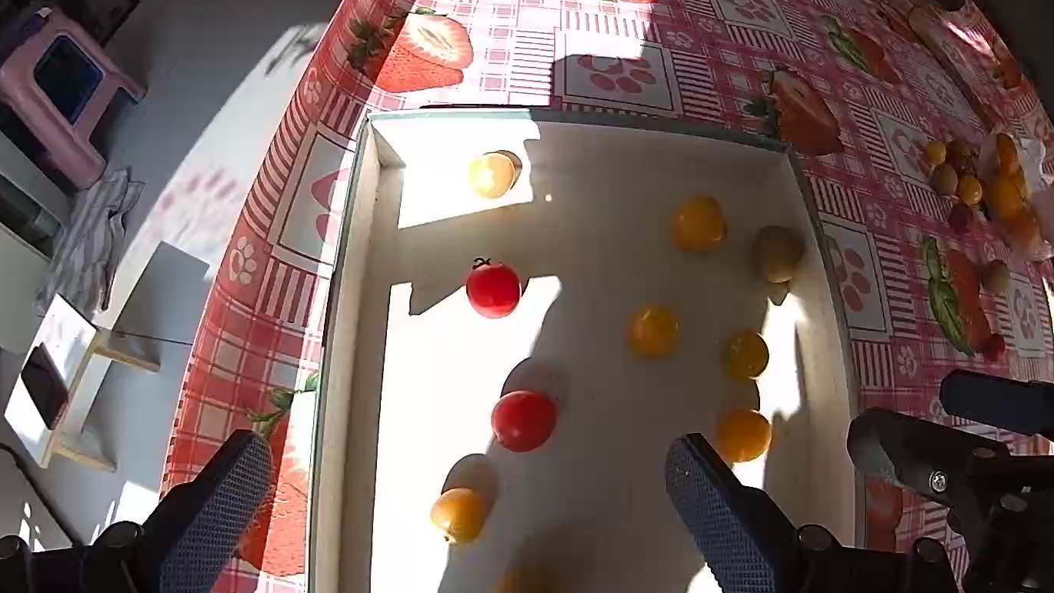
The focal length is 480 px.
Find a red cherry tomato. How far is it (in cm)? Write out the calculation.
Position in the image: (522, 416)
Endpoints: (523, 390), (523, 451)
Size in the image = 451 - 390 = 61 px
True size ≈ 2.2 cm
Distance from the camera = focal length · true size / size in the image = 480 · 2.2 / 61 = 17.3 cm
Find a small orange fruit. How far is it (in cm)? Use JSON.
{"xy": [745, 433], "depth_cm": 15.6}
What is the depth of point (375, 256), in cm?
20.8
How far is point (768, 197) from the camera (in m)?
0.21
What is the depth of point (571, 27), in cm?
27.2
